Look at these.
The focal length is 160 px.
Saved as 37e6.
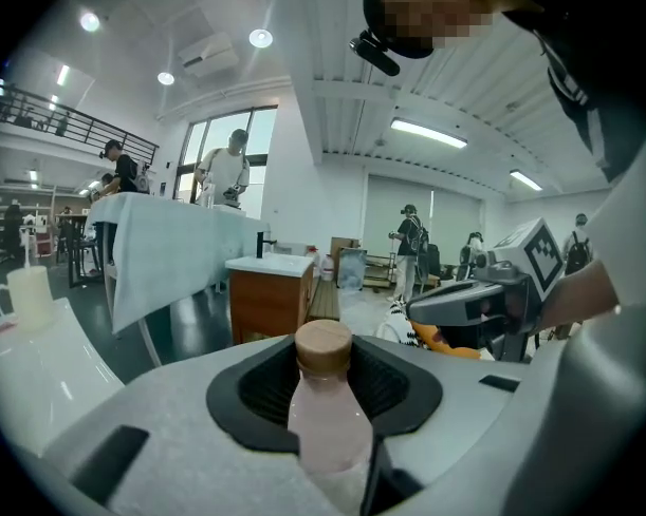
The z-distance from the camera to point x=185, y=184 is 374 centimeters.
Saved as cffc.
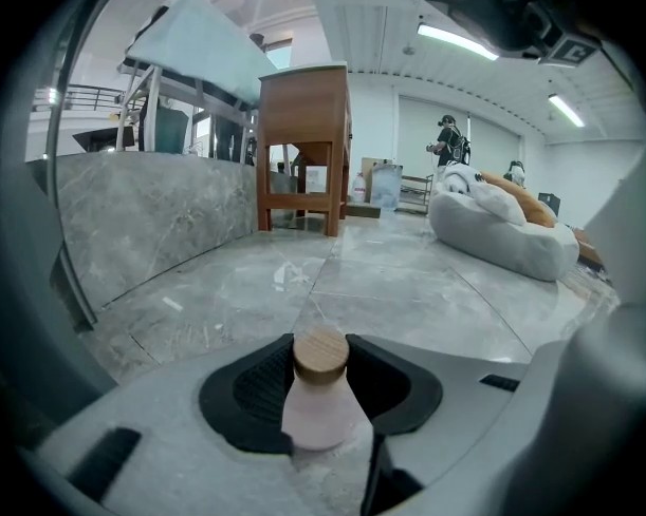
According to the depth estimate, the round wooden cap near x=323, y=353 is 8 centimeters from the camera.
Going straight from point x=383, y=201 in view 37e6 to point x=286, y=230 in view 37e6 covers 234 centimeters.
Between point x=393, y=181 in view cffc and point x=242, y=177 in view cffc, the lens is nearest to point x=242, y=177 in view cffc.
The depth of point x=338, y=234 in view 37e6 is 352 centimeters.
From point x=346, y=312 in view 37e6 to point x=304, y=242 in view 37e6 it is 198 centimeters.
